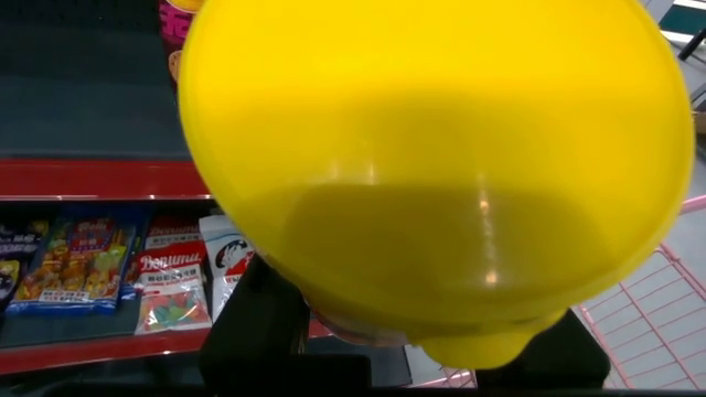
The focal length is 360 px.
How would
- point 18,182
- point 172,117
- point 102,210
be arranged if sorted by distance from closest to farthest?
point 18,182 < point 172,117 < point 102,210

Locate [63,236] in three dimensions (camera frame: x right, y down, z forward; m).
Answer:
(-0.562, 0.072, 0.707)

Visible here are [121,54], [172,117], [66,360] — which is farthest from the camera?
[66,360]

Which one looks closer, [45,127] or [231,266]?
[45,127]

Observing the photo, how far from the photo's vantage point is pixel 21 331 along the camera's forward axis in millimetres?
617

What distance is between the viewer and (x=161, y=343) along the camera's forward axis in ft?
2.159

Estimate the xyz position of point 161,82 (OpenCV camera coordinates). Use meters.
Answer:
(-0.246, -0.153, 0.471)

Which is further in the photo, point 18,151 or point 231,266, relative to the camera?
point 231,266

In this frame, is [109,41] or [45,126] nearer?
[45,126]

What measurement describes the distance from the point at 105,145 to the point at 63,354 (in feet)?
1.569

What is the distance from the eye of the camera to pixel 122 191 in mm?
365

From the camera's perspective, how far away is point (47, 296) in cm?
63.5

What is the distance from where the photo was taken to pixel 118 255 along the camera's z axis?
0.707m

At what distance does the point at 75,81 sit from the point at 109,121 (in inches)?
4.04

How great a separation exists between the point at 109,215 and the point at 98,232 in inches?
1.71

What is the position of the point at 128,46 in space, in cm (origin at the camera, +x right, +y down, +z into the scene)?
(-32.0, -22.0, 51.9)

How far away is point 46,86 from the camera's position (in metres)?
0.422

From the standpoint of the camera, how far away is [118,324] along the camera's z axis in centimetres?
64.9

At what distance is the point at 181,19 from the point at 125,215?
1.950ft

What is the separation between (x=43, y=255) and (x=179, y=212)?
248 mm

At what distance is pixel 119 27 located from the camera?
0.544 m

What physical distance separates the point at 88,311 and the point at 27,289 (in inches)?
4.33

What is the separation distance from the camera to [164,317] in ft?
2.183
